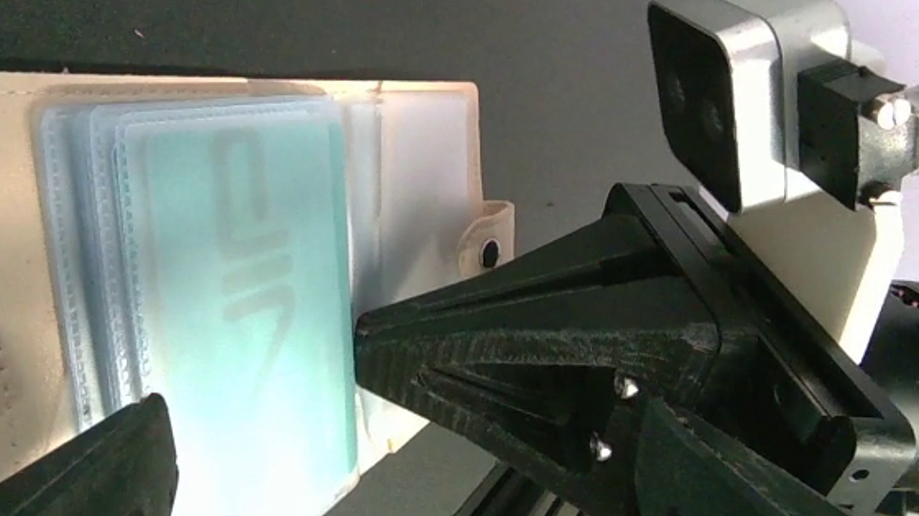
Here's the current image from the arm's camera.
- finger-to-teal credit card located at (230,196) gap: 5.6 cm
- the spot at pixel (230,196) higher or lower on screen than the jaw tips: higher
